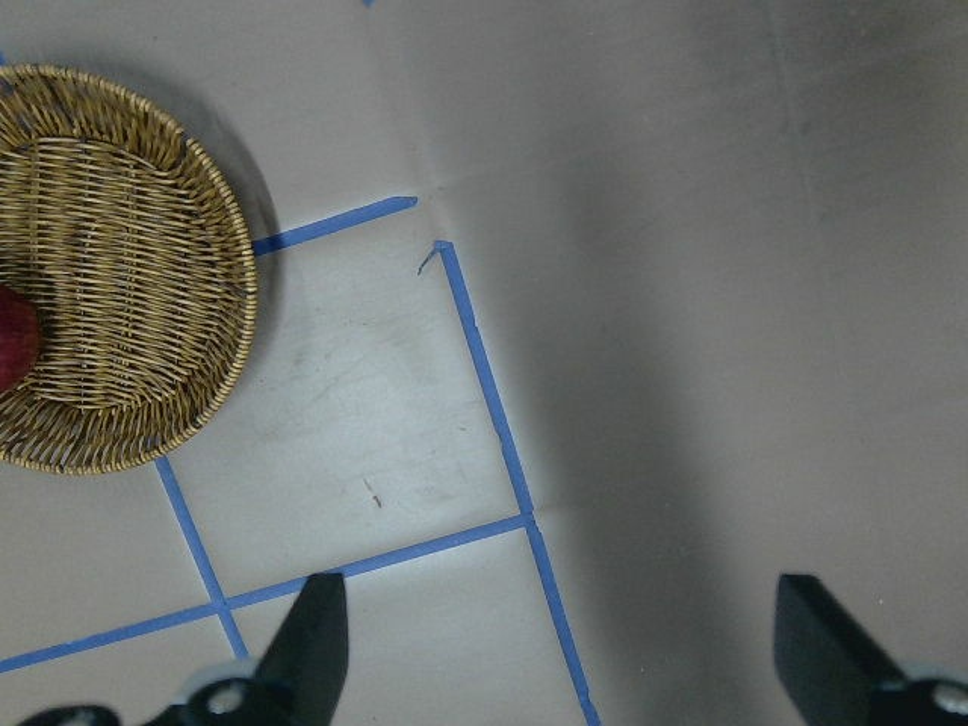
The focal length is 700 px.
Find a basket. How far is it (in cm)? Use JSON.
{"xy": [126, 242], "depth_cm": 45.2}
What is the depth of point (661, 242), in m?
0.46
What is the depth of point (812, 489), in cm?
49.5
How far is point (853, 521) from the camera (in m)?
0.50
